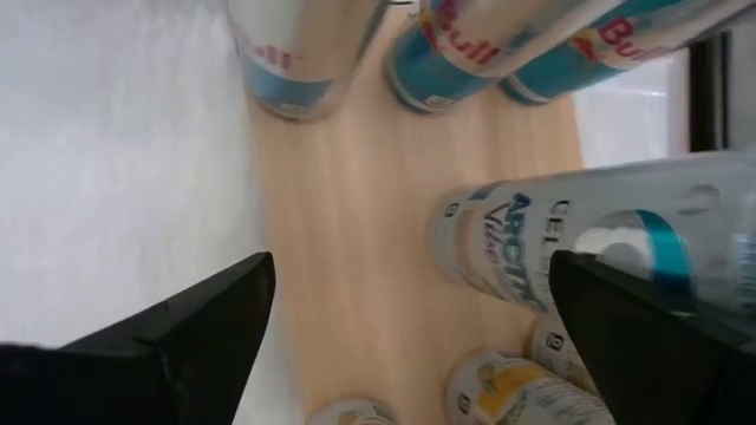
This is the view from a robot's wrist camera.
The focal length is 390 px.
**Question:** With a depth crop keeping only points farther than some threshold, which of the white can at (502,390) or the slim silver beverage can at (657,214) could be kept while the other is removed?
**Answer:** the white can

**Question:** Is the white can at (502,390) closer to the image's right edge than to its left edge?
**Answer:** yes

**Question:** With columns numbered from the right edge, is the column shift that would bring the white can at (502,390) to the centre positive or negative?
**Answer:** positive

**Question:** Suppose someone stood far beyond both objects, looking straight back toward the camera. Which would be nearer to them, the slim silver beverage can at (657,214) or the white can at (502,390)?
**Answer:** the white can

